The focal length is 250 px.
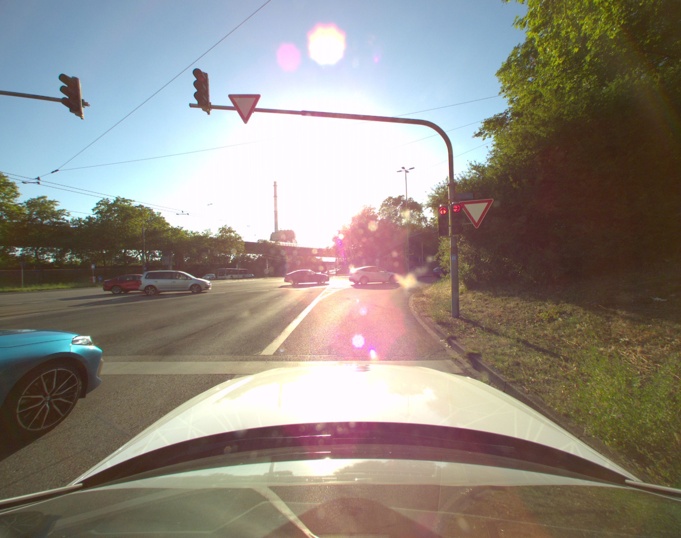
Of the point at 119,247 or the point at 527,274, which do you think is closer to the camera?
the point at 527,274

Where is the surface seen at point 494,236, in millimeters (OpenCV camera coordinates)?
(4945, -1017, 8457)

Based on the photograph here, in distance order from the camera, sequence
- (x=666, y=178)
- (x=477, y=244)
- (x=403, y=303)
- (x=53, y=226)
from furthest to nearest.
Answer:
1. (x=53, y=226)
2. (x=403, y=303)
3. (x=477, y=244)
4. (x=666, y=178)

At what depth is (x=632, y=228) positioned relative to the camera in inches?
246

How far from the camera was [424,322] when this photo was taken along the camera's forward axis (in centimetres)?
694

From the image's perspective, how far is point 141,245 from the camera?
55.1 meters

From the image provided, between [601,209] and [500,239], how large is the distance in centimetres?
248

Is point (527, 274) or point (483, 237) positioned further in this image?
point (483, 237)

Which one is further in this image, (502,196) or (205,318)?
(205,318)

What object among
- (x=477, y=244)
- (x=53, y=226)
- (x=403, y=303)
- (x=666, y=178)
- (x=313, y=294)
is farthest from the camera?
(x=53, y=226)

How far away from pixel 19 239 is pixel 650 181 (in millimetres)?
85582

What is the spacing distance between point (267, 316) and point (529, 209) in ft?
27.9

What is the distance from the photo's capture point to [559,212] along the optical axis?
22.5 feet

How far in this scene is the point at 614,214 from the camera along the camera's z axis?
641 centimetres

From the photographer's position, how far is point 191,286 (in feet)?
59.3

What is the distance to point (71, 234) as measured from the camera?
187 feet

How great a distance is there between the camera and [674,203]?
5521mm

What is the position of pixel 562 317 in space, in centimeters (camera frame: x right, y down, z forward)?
(449, 102, 525)

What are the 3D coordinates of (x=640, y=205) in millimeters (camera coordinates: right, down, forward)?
(6938, -1444, 5995)

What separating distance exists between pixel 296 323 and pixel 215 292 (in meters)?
13.9

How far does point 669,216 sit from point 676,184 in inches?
44.2

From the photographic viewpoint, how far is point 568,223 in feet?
23.3

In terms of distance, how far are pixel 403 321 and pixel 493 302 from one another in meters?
2.98
